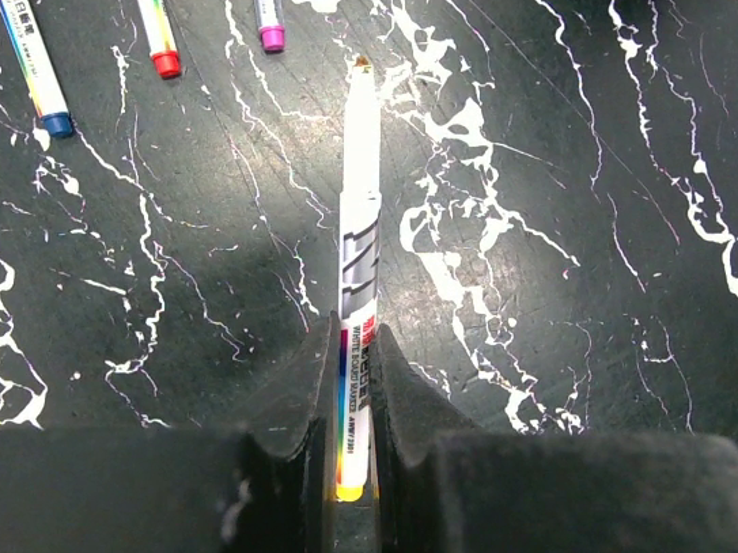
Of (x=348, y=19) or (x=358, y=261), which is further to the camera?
(x=348, y=19)

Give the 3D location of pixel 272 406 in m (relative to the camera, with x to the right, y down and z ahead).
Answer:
(-0.016, 0.021, 0.087)

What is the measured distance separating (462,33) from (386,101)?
47 millimetres

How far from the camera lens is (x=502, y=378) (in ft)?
0.856

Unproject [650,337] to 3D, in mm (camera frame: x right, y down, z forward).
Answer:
(143, 31, 271)

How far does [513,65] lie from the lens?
243mm

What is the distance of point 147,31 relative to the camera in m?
0.211

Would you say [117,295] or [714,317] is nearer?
[117,295]

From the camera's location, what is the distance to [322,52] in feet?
0.750

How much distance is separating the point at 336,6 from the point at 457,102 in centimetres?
6.8

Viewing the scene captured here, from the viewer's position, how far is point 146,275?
229mm

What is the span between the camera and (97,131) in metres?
0.218

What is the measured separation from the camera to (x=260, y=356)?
0.790ft

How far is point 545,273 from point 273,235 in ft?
0.427

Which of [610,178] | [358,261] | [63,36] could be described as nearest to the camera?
[358,261]

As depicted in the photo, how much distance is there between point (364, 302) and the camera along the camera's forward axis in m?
0.133

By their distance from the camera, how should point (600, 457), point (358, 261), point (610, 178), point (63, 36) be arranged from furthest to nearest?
1. point (610, 178)
2. point (63, 36)
3. point (358, 261)
4. point (600, 457)

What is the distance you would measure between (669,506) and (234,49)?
232 millimetres

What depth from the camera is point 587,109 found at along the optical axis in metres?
0.251

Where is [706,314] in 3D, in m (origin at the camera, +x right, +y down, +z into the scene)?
(0.173, 0.019, 0.275)

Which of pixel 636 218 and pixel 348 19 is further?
pixel 636 218

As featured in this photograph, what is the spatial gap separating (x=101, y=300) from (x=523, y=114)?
0.206m

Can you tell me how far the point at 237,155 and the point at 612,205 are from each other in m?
0.179
